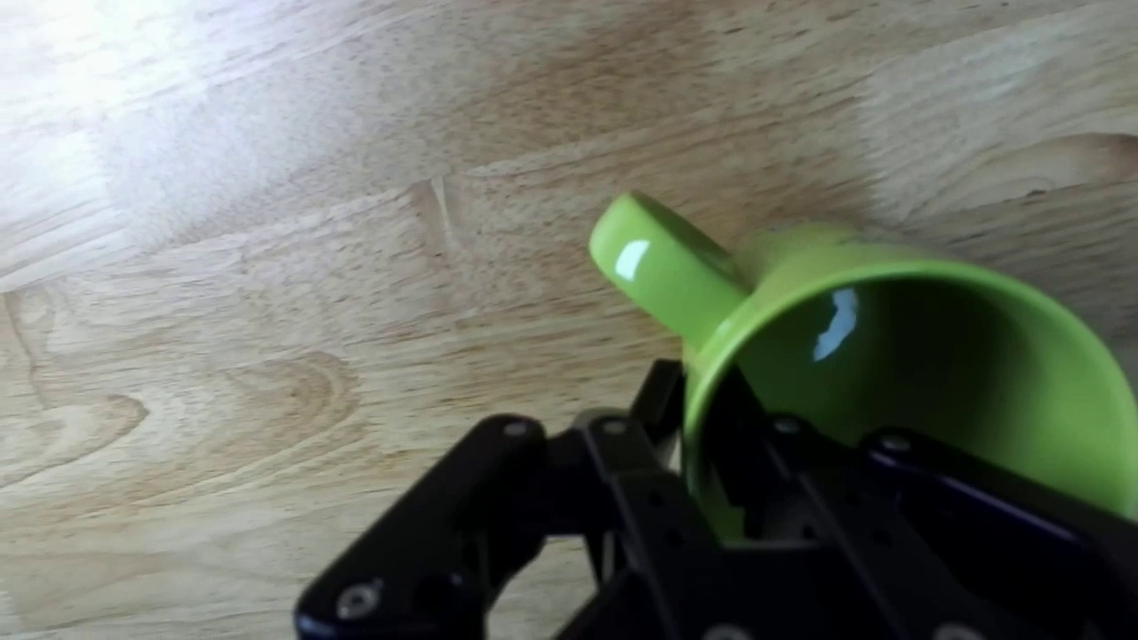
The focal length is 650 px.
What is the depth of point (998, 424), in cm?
16.6
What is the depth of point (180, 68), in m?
0.236
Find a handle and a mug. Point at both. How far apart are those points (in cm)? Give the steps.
Handle: at (658, 259), depth: about 14.2 cm
Mug: at (878, 334), depth: about 21.1 cm
Gap across the image: about 8.2 cm
Depth gap = 21.1 - 14.2 = 6.9 cm
Distance = sqrt(gap across the image^2 + depth gap^2) = sqrt(8.2^2 + 6.9^2) = 10.7 cm
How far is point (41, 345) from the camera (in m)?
0.271
